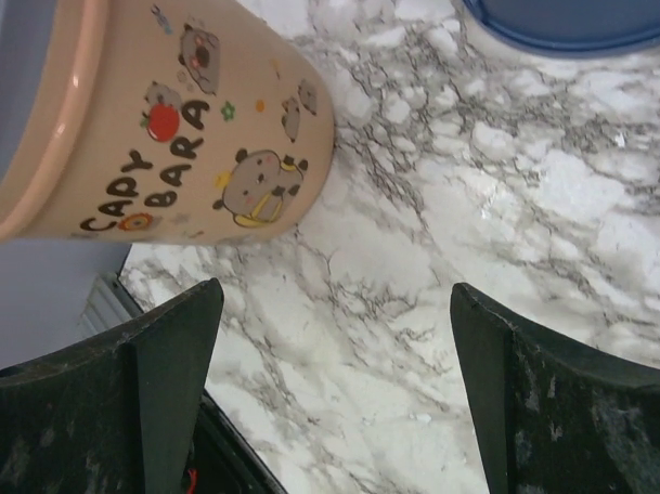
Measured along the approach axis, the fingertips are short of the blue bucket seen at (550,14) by 8.4 inches.
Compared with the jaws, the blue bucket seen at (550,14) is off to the right.
